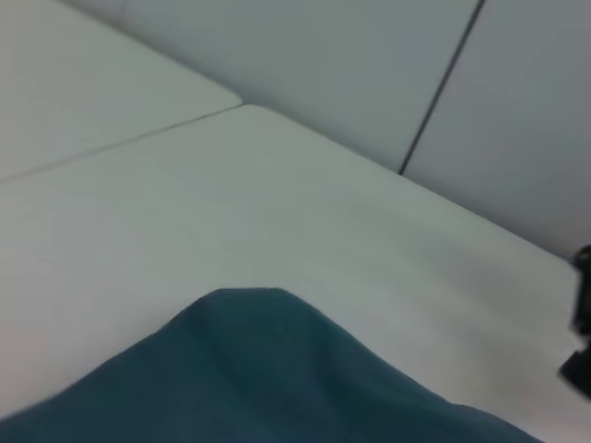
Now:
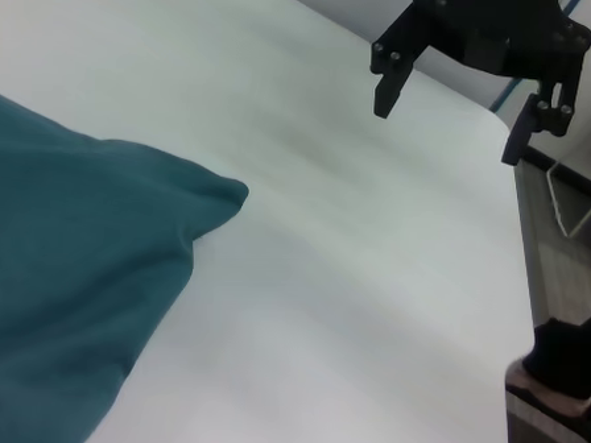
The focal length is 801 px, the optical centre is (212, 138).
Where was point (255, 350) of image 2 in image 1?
out of view
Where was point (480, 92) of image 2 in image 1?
out of view
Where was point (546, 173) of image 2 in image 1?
out of view
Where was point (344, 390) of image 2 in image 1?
out of view
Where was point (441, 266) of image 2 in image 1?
out of view
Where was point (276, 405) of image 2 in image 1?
out of view
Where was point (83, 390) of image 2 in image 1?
out of view
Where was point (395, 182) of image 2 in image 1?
out of view
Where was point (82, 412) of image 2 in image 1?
out of view
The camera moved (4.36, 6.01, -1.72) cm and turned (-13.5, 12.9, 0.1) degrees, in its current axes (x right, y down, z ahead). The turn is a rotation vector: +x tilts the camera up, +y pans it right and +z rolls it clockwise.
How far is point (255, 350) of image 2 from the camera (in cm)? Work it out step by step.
Match in image 1: out of view, so can't triangulate
Estimated depth ≈ 38.3 cm
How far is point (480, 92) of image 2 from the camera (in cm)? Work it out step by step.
Match in image 1: out of view, so can't triangulate
Estimated depth ≈ 84.2 cm
